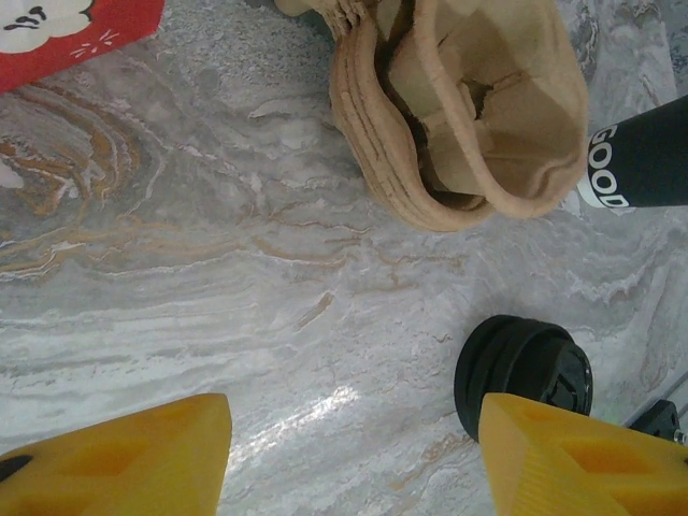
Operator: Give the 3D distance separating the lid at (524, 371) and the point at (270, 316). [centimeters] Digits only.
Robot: 14.7
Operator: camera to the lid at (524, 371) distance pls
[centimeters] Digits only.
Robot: 24.1
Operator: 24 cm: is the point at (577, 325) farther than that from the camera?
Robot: yes
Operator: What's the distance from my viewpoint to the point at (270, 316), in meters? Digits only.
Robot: 0.209
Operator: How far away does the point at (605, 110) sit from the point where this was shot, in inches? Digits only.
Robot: 14.6
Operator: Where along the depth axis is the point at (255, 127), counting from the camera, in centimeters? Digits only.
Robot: 20.8
